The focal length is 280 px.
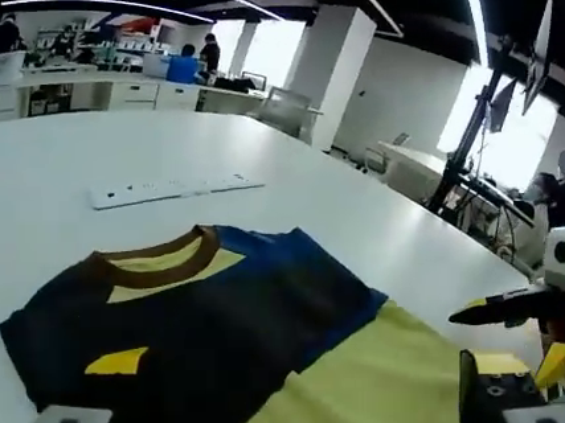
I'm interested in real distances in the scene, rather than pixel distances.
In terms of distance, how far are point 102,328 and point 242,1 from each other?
5905 mm

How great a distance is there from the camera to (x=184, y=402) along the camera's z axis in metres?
0.132

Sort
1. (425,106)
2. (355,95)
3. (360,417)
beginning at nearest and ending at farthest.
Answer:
(360,417) → (425,106) → (355,95)

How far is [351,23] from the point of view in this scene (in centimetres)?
346.1

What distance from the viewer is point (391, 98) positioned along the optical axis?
14.516 ft

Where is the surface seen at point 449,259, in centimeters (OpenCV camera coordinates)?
(31.2, 8.6, 45.1)

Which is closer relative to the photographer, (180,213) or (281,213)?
(180,213)

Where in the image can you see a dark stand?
(463,144)

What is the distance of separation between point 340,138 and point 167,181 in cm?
501.7

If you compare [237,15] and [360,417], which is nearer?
[360,417]

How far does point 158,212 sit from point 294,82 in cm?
445.0

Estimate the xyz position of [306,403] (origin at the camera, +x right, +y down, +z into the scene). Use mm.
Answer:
(14, 127, 152)

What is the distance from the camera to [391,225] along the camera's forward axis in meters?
0.512

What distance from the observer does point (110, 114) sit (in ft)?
2.287

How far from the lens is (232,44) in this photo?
18.425 ft

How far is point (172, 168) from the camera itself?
45.0 centimetres

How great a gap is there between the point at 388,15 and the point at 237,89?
9.397ft

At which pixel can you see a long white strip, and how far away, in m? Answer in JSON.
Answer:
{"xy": [175, 191], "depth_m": 0.384}

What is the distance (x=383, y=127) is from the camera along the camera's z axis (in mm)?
4604

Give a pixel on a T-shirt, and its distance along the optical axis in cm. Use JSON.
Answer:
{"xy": [238, 362], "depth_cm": 17.1}
